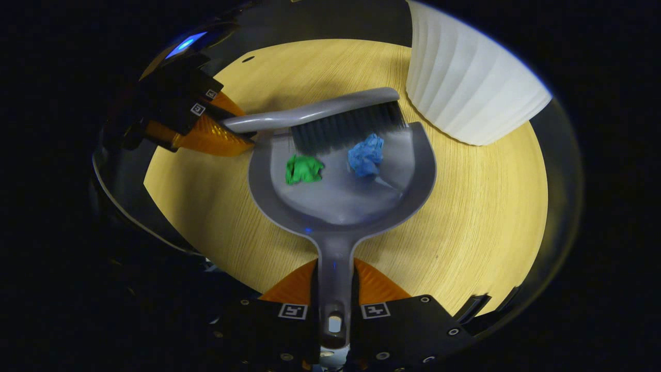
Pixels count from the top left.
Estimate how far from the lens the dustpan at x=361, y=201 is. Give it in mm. About 180 mm.
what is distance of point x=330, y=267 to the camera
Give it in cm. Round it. About 11 cm.
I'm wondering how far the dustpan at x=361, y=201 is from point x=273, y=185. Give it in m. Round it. About 0.11 m.
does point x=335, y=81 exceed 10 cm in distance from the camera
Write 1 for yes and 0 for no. 1
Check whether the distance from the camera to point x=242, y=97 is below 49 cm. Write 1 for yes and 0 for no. 1
